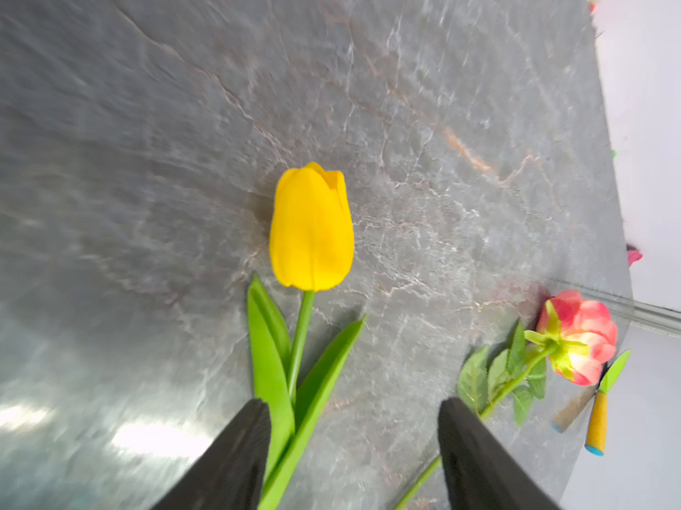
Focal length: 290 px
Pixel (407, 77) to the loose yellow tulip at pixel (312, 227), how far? It's about 10.1 centimeters.
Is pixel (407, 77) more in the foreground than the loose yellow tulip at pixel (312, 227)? No.
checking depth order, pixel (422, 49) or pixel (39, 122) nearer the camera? Pretty sure it's pixel (39, 122).
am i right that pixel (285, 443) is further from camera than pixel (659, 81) No.
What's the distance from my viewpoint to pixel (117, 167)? Maybe 9.3 centimeters.
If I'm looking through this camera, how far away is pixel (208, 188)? Around 10.8 centimeters.
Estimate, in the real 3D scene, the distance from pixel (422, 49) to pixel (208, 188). About 12.8 centimeters.
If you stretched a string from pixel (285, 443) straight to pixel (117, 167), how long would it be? Around 12.4 centimeters.
